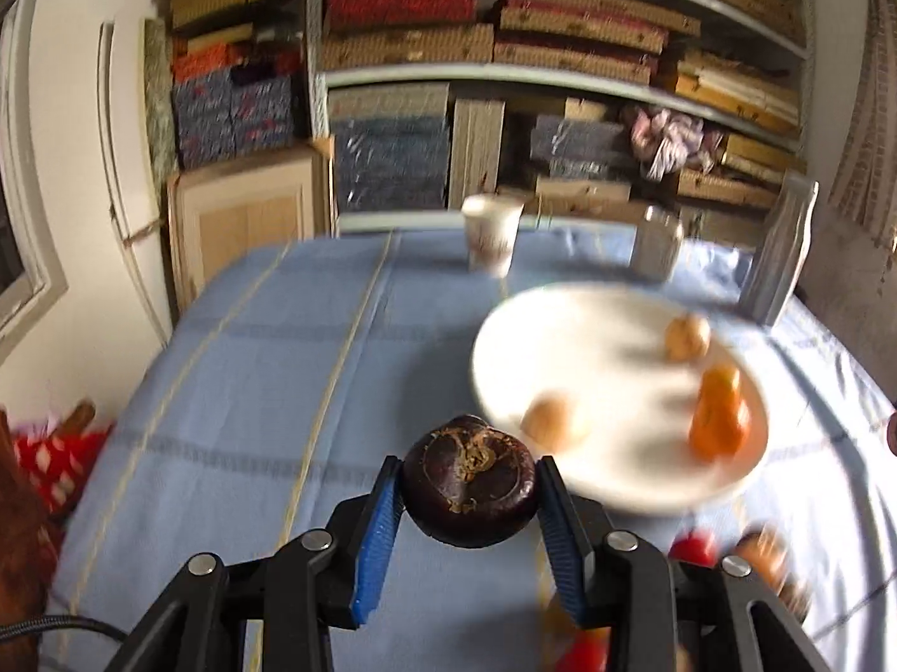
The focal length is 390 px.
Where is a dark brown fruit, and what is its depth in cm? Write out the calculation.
Pixel: (468, 475)
Opposite edges: (411, 517), (528, 451)
Size in pixels = √((528 − 411)² + (517 − 451)²) = 134 px
True size ≈ 3.9 cm
Depth = focal length × true size / size in pixels = 390 × 3.9 / 134 = 11.4 cm
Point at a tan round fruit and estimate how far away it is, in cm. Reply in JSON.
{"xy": [687, 338], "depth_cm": 31.5}
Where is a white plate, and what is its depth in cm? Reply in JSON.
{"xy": [592, 343], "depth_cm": 35.8}
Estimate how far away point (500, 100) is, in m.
1.125
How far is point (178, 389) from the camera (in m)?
0.292
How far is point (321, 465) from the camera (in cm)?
25.4
